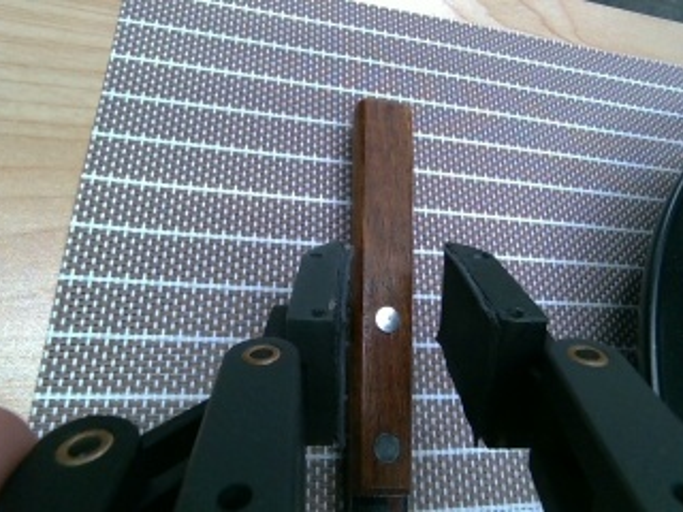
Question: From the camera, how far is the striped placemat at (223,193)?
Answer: Looks like 12.3 centimetres.

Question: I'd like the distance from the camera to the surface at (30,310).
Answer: It's 10.4 centimetres away.

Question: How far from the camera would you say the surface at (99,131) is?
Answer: Roughly 12.1 centimetres from the viewpoint.

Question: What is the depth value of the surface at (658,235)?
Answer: Depth: 11.3 centimetres.

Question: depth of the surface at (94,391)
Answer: 10.1 centimetres from the camera.

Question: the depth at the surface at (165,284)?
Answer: Depth: 11.2 centimetres.

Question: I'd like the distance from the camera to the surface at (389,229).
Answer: 10.0 centimetres.

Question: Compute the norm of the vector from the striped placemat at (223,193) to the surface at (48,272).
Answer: Straight line: 4.4 centimetres.

